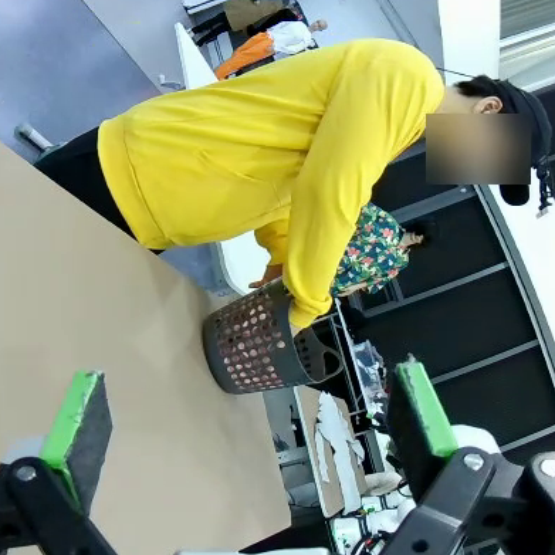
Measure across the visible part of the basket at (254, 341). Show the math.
Physical span ≈ 20.9 cm
Edges: (244, 296), (286, 386)
Apparent span = sqrt((286 - 244)^2 + (386 - 296)^2) = 99 px
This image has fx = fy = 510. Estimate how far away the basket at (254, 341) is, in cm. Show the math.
Depth = focal length * physical span / apparent span = 510 * 20.9 / 99 = 107.7 cm
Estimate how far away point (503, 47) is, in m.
4.244
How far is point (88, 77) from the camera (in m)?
2.935
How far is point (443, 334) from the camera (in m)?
4.404
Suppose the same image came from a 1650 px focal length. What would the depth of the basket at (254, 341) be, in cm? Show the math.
Depth = focal length * physical span / apparent span = 1650 * 20.9 / 99 = 348.3 cm
